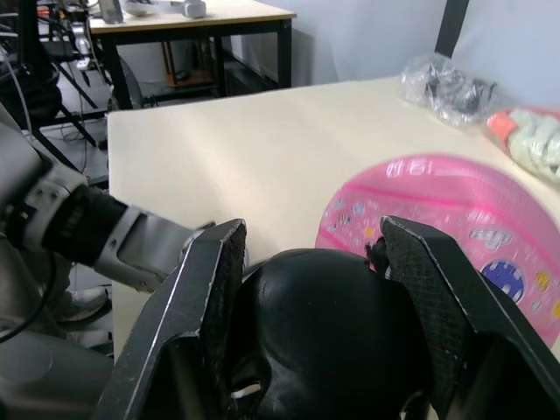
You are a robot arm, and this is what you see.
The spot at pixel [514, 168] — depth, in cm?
It's about 54.0 centimeters away.
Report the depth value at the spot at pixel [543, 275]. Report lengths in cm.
Somewhere near 20.5 centimeters.
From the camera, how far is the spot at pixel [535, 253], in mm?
About 205 millimeters.
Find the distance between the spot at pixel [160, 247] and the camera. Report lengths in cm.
Somewhere near 28.4 centimeters.
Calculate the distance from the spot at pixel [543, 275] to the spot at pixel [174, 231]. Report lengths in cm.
It's about 26.5 centimeters.
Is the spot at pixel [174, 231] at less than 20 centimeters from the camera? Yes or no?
no
